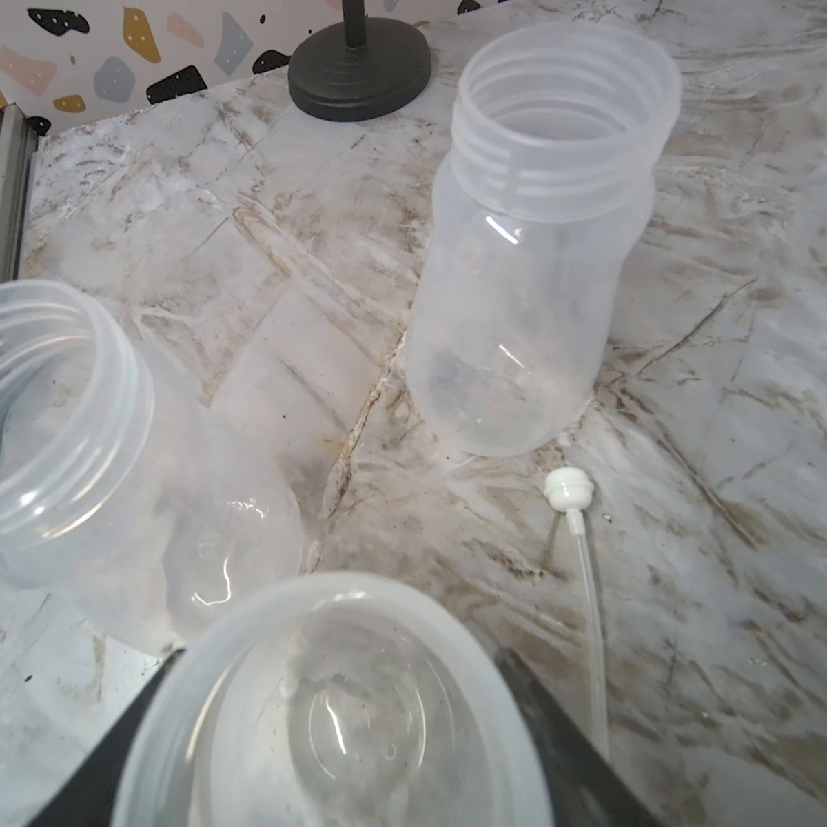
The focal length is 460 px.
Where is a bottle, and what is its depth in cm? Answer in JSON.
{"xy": [568, 93], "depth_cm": 12.2}
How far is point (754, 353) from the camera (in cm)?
22.4
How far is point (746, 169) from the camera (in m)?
0.28
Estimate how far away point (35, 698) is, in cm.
19.3
